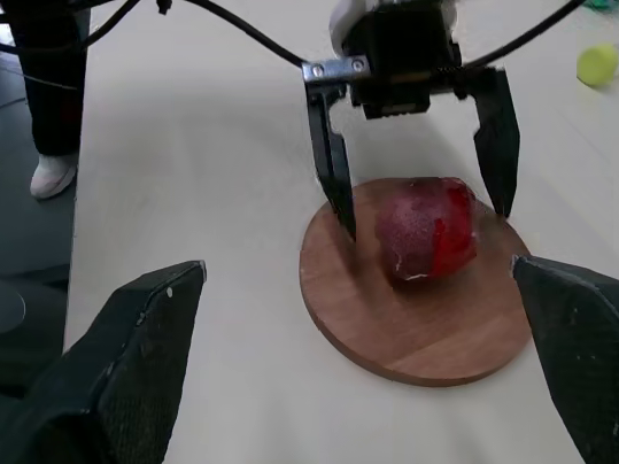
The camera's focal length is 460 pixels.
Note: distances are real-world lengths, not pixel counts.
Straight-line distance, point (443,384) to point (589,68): 350 mm.
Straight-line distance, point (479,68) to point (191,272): 198 mm.
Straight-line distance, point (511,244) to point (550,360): 211 mm.
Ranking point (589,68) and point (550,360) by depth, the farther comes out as point (589,68).
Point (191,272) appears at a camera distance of 92 mm.
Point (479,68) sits 228 mm from the camera.
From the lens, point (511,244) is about 281 mm away.
